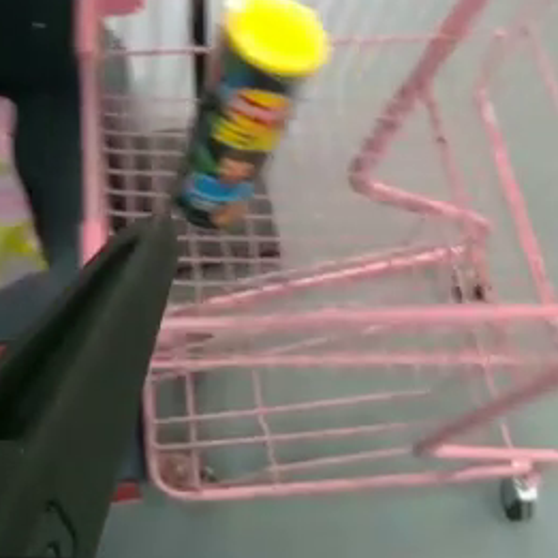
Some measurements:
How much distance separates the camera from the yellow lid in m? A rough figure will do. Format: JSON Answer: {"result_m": 0.46}
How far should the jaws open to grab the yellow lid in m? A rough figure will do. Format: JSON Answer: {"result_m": 0.07}
